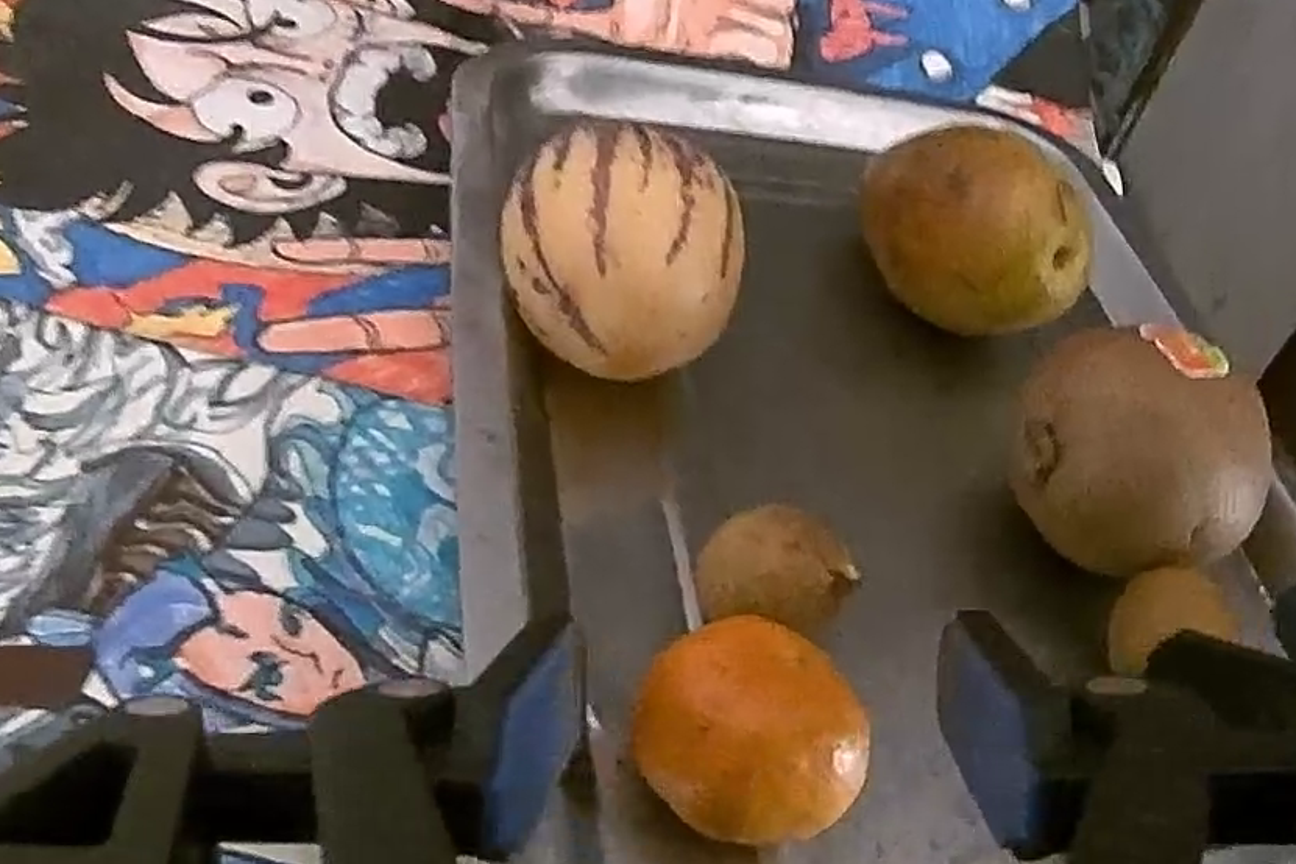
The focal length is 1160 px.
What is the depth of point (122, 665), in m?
0.15
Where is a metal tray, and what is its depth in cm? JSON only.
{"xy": [502, 457], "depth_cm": 20.6}
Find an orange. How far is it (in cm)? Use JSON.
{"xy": [749, 725], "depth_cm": 16.5}
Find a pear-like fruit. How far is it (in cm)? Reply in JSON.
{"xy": [975, 228], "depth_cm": 26.8}
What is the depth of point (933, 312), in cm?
28.5
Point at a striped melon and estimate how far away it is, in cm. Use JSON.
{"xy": [619, 254], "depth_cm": 22.0}
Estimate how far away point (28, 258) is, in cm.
21.0
